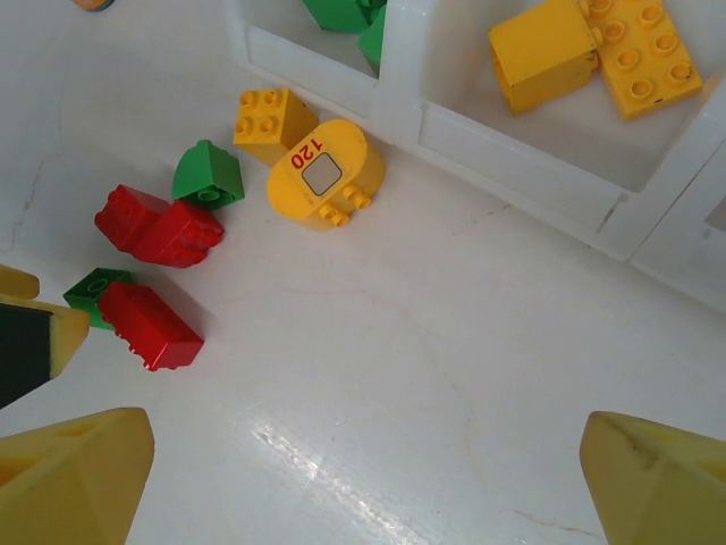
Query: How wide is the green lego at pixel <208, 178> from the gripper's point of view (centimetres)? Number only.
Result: 4.0
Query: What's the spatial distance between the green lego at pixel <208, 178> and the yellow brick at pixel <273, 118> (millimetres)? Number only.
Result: 55
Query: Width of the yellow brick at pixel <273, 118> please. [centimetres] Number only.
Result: 4.1
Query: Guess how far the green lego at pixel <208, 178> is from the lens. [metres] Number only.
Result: 0.262
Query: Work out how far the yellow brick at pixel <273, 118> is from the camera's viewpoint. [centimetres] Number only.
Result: 24.2
